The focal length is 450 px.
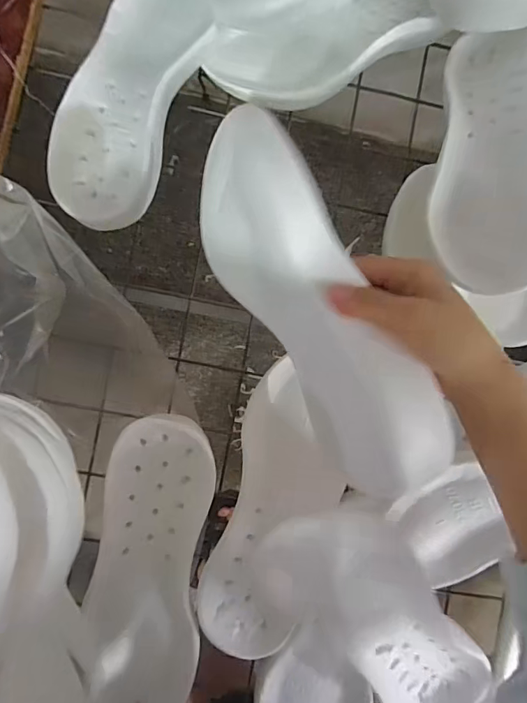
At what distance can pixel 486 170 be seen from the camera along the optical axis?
43.7 centimetres

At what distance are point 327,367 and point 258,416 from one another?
0.496 feet

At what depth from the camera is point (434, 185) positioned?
447 millimetres

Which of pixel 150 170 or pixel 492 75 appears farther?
pixel 492 75

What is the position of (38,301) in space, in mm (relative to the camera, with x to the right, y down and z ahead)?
(-216, -47, 433)

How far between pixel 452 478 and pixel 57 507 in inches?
13.12

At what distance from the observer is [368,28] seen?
0.48 m

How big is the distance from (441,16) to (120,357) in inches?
17.87

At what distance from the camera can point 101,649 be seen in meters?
0.43

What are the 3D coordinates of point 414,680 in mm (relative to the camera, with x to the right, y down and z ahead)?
(140, 307, 416)

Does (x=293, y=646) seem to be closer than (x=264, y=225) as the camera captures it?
No

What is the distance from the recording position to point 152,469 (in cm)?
43.3

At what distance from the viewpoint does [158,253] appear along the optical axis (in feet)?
1.53

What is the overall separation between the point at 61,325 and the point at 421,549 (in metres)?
0.41

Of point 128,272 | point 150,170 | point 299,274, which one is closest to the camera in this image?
point 299,274

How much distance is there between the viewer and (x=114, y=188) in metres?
0.43

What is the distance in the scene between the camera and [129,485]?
426 millimetres

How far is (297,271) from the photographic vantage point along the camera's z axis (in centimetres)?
30.9

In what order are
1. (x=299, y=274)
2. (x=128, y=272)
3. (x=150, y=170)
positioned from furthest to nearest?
1. (x=128, y=272)
2. (x=150, y=170)
3. (x=299, y=274)

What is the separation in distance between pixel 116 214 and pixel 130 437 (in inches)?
8.24

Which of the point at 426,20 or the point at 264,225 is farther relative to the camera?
the point at 426,20

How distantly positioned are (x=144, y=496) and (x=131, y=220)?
264mm

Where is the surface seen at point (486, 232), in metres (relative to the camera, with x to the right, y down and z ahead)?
(0.202, -0.108, 0.423)
